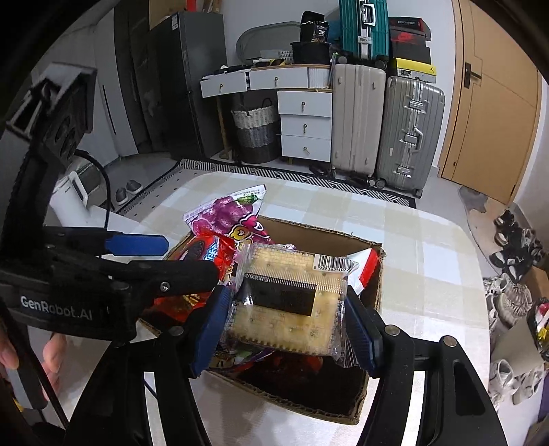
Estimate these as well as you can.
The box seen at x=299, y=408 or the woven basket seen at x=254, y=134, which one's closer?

The box is closest.

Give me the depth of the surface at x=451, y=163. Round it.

It's about 141 centimeters away.

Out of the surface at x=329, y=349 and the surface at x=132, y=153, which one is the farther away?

Farther: the surface at x=132, y=153

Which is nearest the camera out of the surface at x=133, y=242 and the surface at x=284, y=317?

I'd say the surface at x=284, y=317.

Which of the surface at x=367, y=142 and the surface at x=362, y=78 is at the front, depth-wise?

the surface at x=362, y=78

